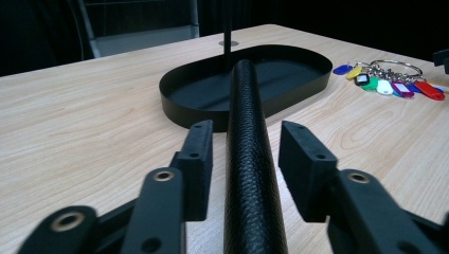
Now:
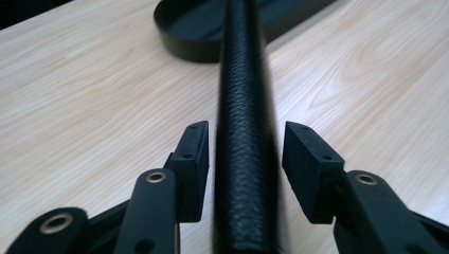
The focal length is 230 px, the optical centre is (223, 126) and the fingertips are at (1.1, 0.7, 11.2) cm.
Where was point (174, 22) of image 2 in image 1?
[175, 92]
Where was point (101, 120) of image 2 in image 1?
[88, 174]
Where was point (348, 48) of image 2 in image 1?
[330, 132]
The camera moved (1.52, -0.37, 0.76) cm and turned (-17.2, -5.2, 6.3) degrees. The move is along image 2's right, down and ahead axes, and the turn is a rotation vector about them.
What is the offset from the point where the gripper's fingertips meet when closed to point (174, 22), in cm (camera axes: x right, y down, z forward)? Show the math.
Match in image 1: (175, 92)
Lens distortion: small, but the shift is too small to rely on once the turn is undone
Depth ≈ 31.2 cm
Right of the camera = (x - centre x) · depth / focal length = (174 - 223) · 31.2 / 230 = -6.6 cm
Down from the camera = (y - centre y) · depth / focal length = (22 - 126) · 31.2 / 230 = -14.1 cm
Offset = (right, down, depth) - fingertips = (-6.6, -14.1, 31.2) - (1.1, 0.7, 11.2) = (-7.7, -14.8, 20.0) cm
Would closing now pinch that exact spot? no
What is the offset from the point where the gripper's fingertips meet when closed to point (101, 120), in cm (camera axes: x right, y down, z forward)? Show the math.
Match in image 1: (88, 174)
Lens distortion: small
Without the rotation = (88, 174) rotated by (17.2, 5.2, -6.3) degrees = (120, 116)
Parallax in x = 120 - 101 = 19 px
Pixels from centre = 120 - 223 = -103 px
Depth = (focal length · move right - pixels from centre · move ahead) / parallax = (230 · 1.52 - (-103) · 0.76) / 19 = (349.6 - (-78.28)) / 19 = 427.88 / 19 = 22.5 cm
Right of the camera ≈ -12.1 cm
Down from the camera ≈ -0.6 cm
Offset = (right, down, depth) - fingertips = (-12.1, -0.6, 22.5) - (1.1, 0.7, 11.2) = (-13.2, -1.3, 11.3) cm
Would closing now pinch that exact spot? no
